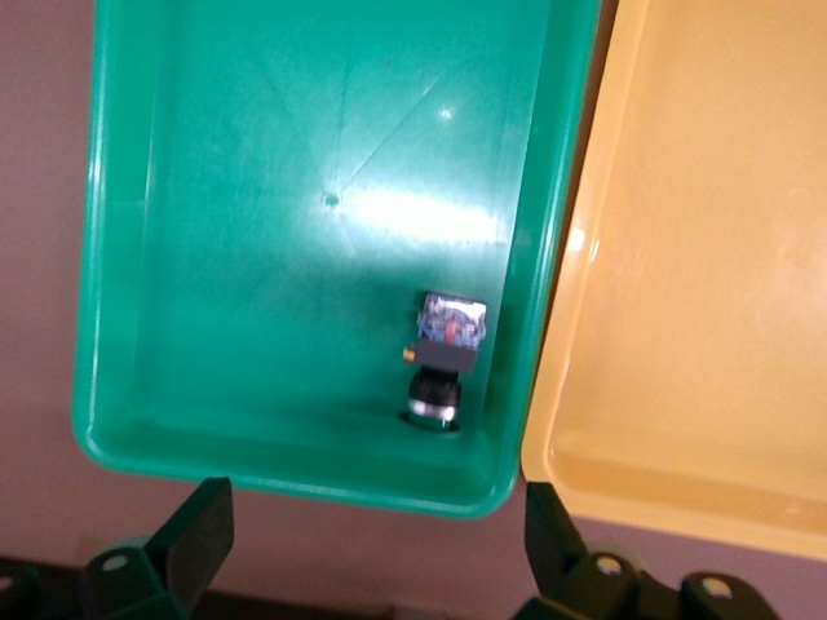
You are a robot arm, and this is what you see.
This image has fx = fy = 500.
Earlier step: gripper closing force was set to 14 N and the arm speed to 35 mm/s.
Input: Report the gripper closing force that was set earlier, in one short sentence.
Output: The gripper closing force was set to 14 N.
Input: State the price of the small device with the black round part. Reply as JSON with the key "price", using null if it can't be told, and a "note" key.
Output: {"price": null, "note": "The price can't be told from the photo."}
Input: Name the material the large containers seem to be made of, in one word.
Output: Plastic
Input: Relative to my fingertips, how far to the side is the spot at <442, 351>?
Output: 2.5 centimeters right
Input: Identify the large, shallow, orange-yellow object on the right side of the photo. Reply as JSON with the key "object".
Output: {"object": "tray"}
Input: The green tray at <260, 260> — how far ahead of the fingertips along the approach axis?
Output: ~13.6 centimeters
